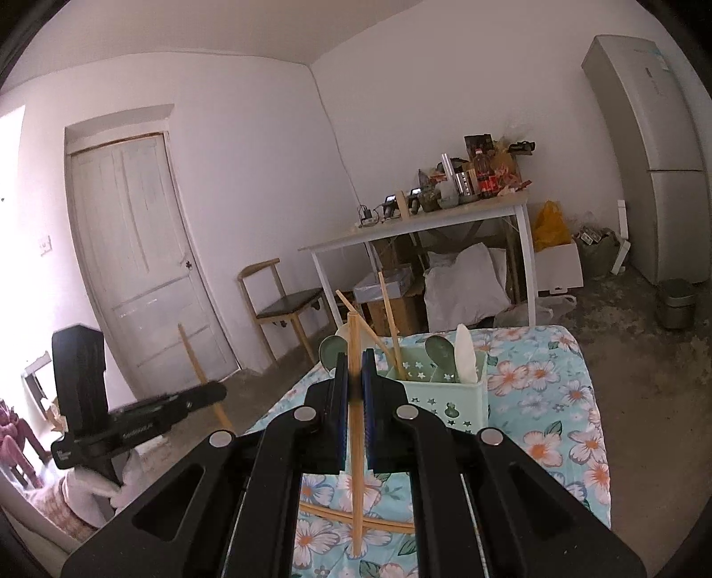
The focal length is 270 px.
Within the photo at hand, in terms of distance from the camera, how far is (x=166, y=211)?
5.031 ft

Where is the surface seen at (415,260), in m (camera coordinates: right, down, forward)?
(0.516, -0.279, 2.217)

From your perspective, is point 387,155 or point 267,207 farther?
point 387,155

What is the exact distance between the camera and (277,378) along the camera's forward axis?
168.1cm

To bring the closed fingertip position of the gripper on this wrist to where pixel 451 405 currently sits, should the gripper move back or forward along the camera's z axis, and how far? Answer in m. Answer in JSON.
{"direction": "forward", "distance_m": 0.122}

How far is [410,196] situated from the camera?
5.048 ft

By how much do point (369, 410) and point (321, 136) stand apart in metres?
2.91

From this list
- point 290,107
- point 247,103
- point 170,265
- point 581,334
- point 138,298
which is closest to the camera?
point 581,334

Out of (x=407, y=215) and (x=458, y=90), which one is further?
(x=458, y=90)

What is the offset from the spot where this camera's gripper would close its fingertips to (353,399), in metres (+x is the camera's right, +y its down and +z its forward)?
(-0.001, 0.005, -0.026)

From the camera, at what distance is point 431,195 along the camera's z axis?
1.35 meters

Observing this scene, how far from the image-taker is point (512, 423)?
29.2 centimetres

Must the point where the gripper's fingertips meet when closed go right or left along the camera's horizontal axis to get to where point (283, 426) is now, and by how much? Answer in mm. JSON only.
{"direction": "left", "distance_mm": 22}

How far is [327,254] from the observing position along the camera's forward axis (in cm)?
238.6

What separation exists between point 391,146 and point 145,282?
7.582ft

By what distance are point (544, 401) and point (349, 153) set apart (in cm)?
279.7

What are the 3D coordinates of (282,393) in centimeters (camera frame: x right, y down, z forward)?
(-41.0, 57.7, 148.6)

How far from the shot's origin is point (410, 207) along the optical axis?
59.52 inches

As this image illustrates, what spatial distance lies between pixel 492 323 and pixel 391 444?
1.56m

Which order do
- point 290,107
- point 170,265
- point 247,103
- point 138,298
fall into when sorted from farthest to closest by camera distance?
point 290,107, point 247,103, point 170,265, point 138,298

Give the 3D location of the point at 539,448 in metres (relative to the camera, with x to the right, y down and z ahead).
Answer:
(0.224, 0.186, 0.233)

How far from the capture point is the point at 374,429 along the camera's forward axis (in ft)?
0.25

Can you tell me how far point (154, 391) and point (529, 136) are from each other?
3287 mm

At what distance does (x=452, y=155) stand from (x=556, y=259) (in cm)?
118.3

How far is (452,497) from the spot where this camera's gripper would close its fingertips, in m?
0.09

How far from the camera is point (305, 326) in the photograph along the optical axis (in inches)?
85.77

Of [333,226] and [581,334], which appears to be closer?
[581,334]
